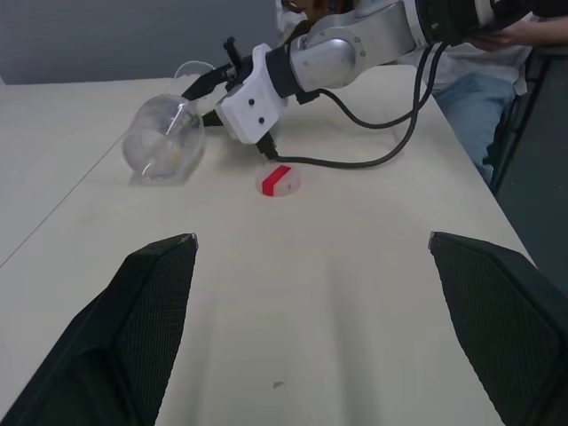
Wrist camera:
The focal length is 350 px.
The surface at column 496, row 404 is how far from the camera (centimetres)? Round it. Just the number. -> 7
The surface at column 132, row 408 is how far from the camera (centimetres)? Round it. Just the number. -> 6
The surface at column 365, row 335 is how far from the camera (centimetres)? Round it. Just the number. -> 20
The surface at column 454, row 182 is how far from the camera (centimetres)? Round it. Just the number. -> 31
The surface at column 290, row 385 is how far from the camera (centimetres)? Round it. Just the number. -> 19
